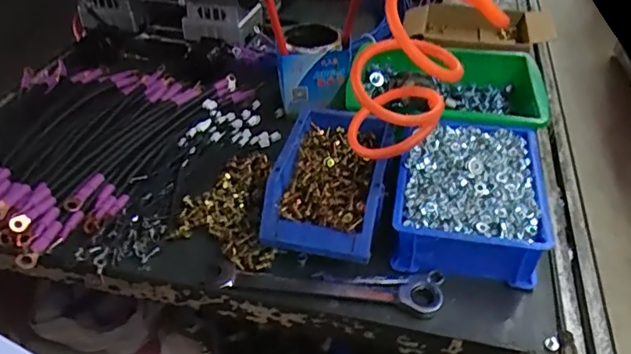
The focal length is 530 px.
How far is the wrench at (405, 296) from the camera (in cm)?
52.1
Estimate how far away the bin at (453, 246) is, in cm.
58.0
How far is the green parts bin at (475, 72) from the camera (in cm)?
71.1
